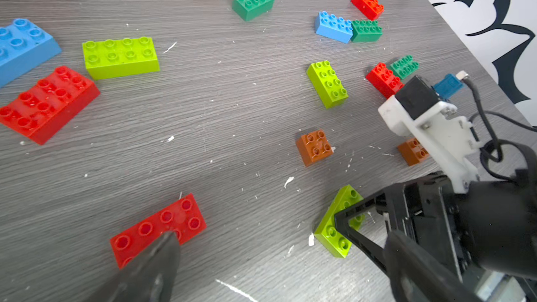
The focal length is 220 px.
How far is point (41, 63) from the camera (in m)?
0.218
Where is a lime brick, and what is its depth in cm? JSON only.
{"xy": [127, 56], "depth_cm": 22.7}
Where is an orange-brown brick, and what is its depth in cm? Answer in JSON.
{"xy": [314, 147], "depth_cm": 25.6}
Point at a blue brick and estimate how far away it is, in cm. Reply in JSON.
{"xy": [333, 27], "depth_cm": 37.0}
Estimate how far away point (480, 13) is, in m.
0.569
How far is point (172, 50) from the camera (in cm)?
27.3
